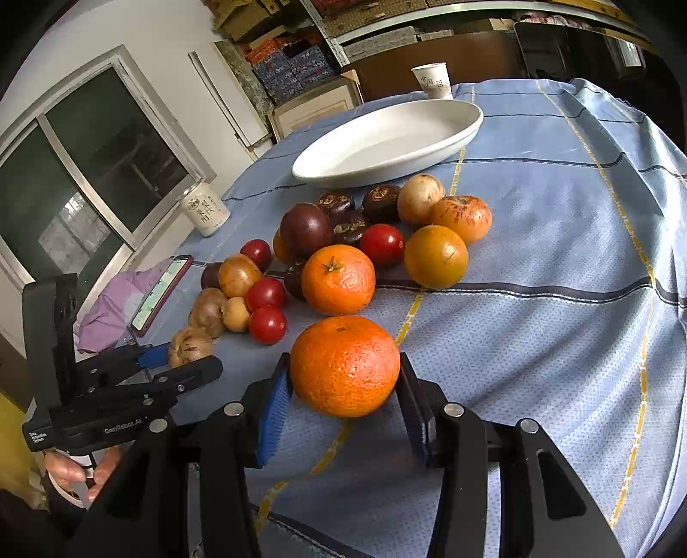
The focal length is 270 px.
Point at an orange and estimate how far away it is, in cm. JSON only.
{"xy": [344, 361], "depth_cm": 9.8}
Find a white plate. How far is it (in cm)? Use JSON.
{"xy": [399, 140], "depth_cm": 31.6}
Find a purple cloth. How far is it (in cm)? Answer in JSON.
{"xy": [118, 297], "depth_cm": 68.4}
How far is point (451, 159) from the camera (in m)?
0.24
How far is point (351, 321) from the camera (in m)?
0.11
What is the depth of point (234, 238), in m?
0.35
